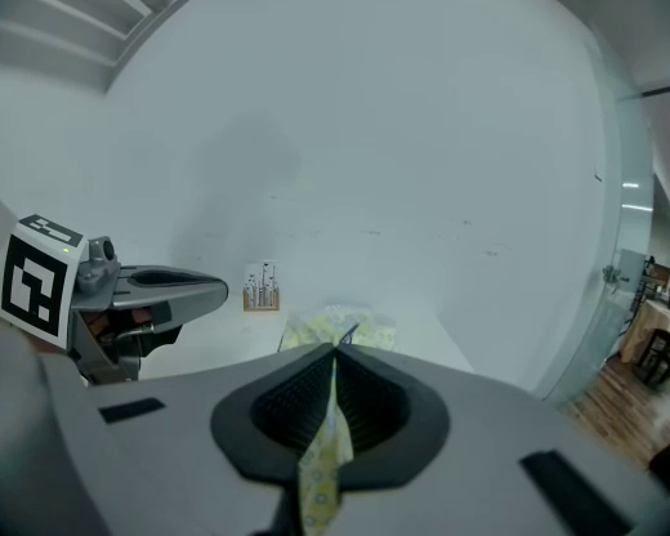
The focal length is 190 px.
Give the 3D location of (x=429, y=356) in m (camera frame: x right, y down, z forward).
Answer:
(0.222, 0.213, 0.420)

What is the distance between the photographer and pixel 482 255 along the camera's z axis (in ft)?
1.657

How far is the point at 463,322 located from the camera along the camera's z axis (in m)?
0.581

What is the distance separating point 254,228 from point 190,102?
1.553 ft

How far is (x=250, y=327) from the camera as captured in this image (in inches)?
18.47

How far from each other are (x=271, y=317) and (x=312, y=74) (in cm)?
67.6

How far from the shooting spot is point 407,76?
14.08 inches

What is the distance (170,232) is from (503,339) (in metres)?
1.266

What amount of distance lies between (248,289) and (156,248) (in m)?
0.415

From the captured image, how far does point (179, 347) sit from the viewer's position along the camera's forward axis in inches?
14.44

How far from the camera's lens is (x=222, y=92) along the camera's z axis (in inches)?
15.22

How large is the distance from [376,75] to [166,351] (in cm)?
85.1

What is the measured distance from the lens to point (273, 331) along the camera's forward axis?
0.469 metres

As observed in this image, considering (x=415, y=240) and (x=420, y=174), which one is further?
(x=415, y=240)

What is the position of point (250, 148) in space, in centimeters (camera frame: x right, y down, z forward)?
(-23.1, -31.8, 44.4)

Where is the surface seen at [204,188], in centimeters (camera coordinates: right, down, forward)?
(-38.9, -22.7, 48.3)

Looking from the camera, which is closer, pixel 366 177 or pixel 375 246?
pixel 366 177

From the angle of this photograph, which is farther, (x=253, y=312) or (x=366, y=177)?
(x=253, y=312)

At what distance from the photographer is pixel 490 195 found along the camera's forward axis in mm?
447

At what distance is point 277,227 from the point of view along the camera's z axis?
512 millimetres

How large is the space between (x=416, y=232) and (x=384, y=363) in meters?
0.479
